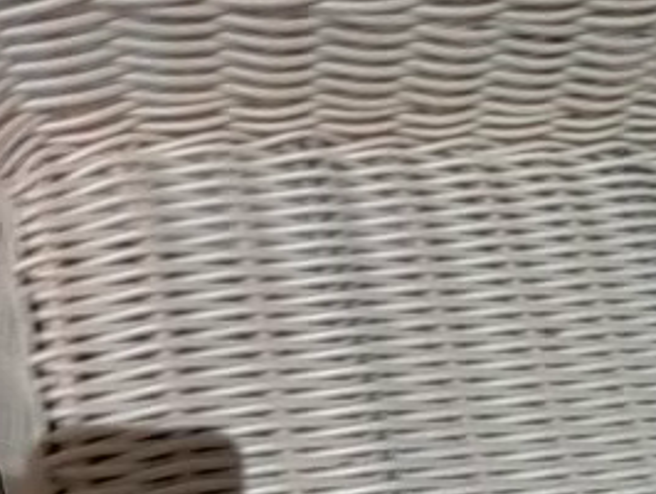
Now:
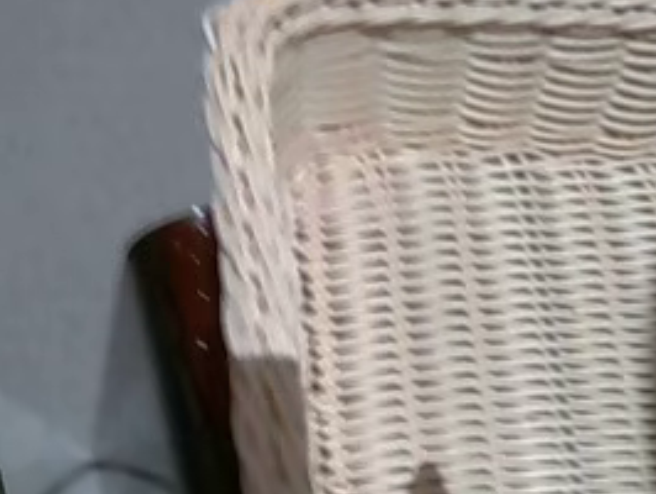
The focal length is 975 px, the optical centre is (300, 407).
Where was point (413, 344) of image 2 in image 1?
[183, 380]
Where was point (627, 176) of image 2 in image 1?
[443, 161]
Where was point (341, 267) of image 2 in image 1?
[83, 290]
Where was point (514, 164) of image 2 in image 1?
[303, 151]
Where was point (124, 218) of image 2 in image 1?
out of view
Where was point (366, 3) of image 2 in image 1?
out of view
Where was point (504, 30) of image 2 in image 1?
out of view
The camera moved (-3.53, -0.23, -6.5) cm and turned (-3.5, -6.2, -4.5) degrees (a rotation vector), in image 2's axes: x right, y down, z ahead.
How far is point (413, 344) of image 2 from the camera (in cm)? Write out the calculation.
In image 1: (183, 380)
Lens distortion: small
Without the rotation = (183, 380) rotated by (3.5, 6.2, 4.5) degrees = (294, 316)
Shift in x = 294 - 413 = -119 px
Pixels from centre = 294 - 300 = -6 px
Depth = (focal length × move right - pixels from centre × move ahead) / shift = (975 × (-3.53) - (-6) × (-6.5)) / (-119) = (-3441.75 - 39) / (-119) = -3480.75 / (-119) = 29.2 cm
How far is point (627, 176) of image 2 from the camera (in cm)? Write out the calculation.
In image 1: (443, 161)
Lens distortion: small
Without the rotation = (443, 161) rotated by (3.5, 6.2, 4.5) degrees = (579, 107)
Shift in y = 107 - 176 = -69 px
Pixels from centre = 107 - 407 = -300 px
Depth = (focal length × move down - pixels from centre × move ahead) / shift = (975 × (-0.23) - (-300) × (-6.5)) / (-69) = (-224.25 - 1950) / (-69) = -2174.25 / (-69) = 31.5 cm
